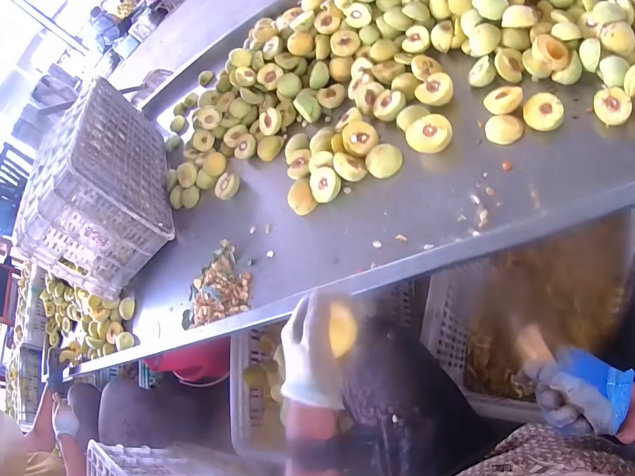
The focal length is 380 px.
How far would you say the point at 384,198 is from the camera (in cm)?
59.5

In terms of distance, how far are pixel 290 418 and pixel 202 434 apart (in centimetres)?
69.5

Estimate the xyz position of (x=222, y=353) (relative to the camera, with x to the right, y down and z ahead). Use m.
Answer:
(-0.270, 0.308, 1.001)

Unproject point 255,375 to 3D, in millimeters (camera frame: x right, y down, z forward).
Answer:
(-153, 313, 842)

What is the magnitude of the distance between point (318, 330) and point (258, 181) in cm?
49.0

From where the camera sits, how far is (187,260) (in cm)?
84.2

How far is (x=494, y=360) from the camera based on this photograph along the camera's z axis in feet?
2.28

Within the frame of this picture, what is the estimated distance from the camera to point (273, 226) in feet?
2.35

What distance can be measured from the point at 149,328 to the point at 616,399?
3.012 feet

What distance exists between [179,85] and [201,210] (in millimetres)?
744

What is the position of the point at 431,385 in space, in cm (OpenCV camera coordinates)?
(14.2, 19.2, 45.2)

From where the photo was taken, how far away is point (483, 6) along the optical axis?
20.23 inches

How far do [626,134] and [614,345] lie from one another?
0.31 meters

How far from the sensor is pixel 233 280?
2.321ft

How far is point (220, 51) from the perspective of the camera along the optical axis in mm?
1284

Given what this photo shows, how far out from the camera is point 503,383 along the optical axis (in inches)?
26.10

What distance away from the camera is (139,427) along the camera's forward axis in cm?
82.6

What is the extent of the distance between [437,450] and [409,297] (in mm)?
513
